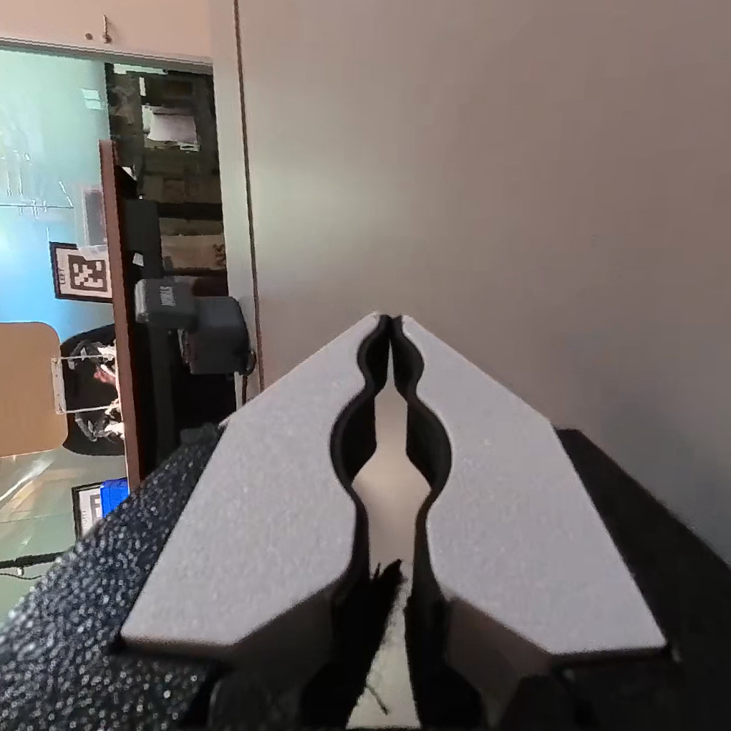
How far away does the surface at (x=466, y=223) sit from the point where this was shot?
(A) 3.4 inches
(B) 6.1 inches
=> (B) 6.1 inches
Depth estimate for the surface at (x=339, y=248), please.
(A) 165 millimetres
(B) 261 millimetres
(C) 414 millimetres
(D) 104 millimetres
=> (B) 261 millimetres
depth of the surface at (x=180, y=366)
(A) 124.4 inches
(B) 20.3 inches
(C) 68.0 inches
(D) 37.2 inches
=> (C) 68.0 inches
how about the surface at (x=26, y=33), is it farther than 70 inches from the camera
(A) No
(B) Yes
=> (B) Yes
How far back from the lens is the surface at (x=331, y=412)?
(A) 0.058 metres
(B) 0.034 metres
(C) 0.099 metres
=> (C) 0.099 metres
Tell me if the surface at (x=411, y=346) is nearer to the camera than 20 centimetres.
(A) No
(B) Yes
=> (B) Yes
